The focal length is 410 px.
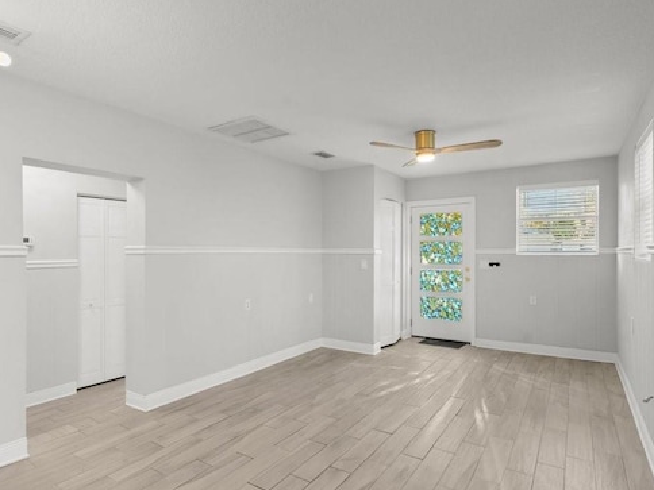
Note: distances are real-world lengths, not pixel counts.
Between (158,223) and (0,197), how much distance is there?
1.24 m

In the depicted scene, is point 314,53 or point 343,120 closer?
point 314,53

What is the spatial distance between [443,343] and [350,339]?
1.47m

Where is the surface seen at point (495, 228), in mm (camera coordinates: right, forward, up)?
(2434, 5949, 231)

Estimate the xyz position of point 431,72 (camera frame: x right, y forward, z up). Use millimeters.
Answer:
(711, 2804, 1176)

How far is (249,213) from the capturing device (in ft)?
16.0

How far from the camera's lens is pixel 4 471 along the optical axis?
2.62m

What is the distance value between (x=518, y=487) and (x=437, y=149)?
3.04 metres

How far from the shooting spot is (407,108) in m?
3.49

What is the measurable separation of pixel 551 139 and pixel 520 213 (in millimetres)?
1587

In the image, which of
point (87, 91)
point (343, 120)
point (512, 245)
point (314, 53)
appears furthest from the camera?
point (512, 245)

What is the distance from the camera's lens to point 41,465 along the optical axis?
2708mm

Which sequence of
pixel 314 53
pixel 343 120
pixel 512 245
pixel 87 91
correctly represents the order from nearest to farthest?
pixel 314 53
pixel 87 91
pixel 343 120
pixel 512 245

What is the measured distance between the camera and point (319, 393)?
13.3ft

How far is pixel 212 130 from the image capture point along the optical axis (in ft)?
13.4

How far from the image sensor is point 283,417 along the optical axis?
3.47m

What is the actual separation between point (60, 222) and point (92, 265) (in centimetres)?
57

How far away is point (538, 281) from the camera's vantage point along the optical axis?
564 cm

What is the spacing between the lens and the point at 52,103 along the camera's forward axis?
3.05 meters

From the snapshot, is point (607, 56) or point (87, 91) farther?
point (87, 91)

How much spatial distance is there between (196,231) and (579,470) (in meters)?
3.72

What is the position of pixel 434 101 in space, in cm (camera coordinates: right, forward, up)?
(87, 334, 116)

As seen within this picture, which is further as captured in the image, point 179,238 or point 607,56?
point 179,238
